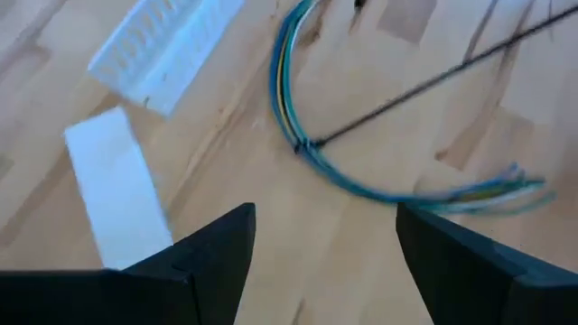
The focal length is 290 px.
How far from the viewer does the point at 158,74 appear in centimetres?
27.1

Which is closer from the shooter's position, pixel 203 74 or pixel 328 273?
pixel 328 273

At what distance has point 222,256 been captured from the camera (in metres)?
0.073

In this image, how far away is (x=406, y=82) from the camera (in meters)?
0.271

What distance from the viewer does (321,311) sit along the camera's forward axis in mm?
217

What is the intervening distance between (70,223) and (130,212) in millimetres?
50

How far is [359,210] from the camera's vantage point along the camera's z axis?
0.781ft

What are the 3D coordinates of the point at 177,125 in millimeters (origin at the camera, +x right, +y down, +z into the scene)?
(-101, -35, 259)

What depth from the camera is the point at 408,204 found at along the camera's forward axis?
24.0 centimetres

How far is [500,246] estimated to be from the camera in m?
0.067

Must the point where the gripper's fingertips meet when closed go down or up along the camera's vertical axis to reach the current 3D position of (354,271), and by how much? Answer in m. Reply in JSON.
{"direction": "down", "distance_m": 0.063}

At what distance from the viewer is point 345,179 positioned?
244 mm

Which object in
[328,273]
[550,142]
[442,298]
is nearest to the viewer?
[442,298]

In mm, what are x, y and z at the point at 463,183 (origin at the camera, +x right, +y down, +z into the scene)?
(145, 16, 244)

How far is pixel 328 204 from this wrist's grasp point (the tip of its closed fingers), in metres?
0.132

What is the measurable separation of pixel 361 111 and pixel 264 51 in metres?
0.110

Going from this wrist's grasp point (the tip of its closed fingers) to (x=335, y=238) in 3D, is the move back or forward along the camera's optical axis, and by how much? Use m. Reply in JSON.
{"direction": "forward", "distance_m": 0.122}

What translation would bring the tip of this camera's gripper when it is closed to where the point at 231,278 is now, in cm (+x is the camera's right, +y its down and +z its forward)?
(-2.6, 1.2, -3.0)

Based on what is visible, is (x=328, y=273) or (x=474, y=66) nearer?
(x=328, y=273)

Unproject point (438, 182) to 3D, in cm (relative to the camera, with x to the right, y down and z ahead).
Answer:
(12.4, 1.5, 24.4)

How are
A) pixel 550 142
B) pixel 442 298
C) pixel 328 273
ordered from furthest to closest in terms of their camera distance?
pixel 550 142 > pixel 328 273 > pixel 442 298

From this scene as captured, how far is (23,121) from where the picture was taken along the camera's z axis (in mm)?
259

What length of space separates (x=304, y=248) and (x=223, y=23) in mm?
228

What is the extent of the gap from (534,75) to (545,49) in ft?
0.111

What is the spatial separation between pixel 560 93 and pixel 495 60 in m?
0.064

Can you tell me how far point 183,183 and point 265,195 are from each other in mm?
70

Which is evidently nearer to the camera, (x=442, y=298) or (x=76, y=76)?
(x=442, y=298)
